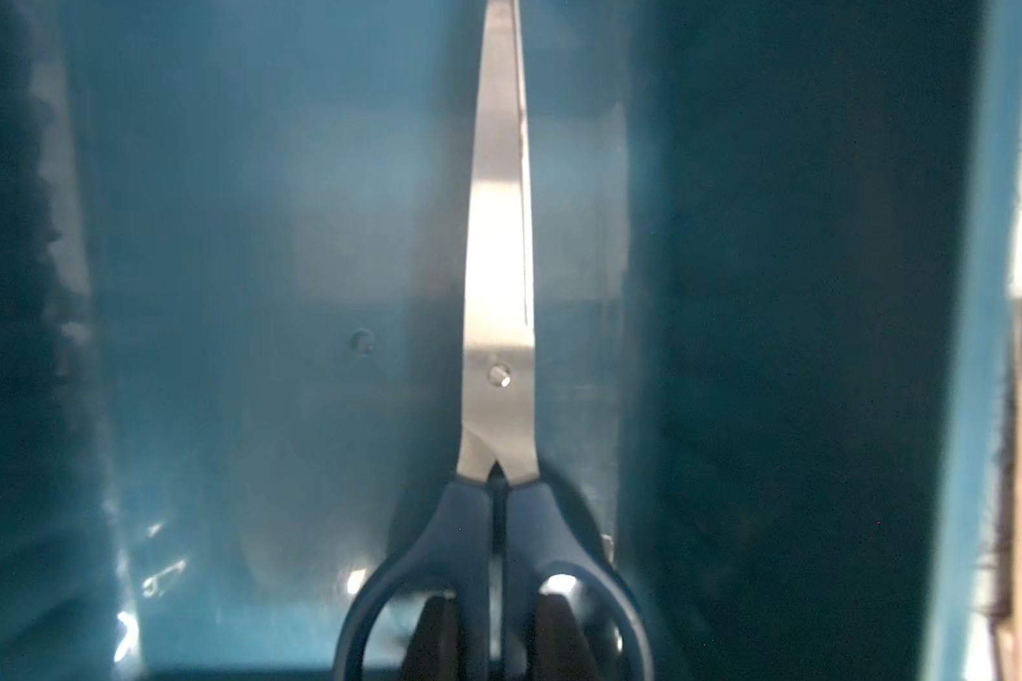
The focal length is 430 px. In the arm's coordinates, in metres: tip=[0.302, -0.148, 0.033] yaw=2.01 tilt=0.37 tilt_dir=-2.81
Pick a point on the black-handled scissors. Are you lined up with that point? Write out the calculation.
Black-handled scissors: pixel (449, 554)
Spot straight below the gripper: (490, 616)
Gap right in the picture ≈ -0.008 m
Gap up in the picture ≈ 0.018 m
Picture right, in the arm's axes = (cos(yaw), sin(yaw)) = (cos(2.01), sin(2.01)) = (-0.425, 0.905)
Picture up, in the arm's axes = (-sin(yaw), cos(yaw)) = (-0.905, -0.425)
Move = gap right * picture right + gap up * picture up = -0.008 * (-0.425, 0.905) + 0.018 * (-0.905, -0.425) = (-0.013, -0.015) m
New position = tip + move = (0.302, -0.148) + (-0.013, -0.015) = (0.289, -0.163) m
Distance to move = sqrt((-0.013)^2 + (-0.015)^2) = 0.01985 m
Lined up (within 0.02 m)? 0.01985 < 0.02, so yes
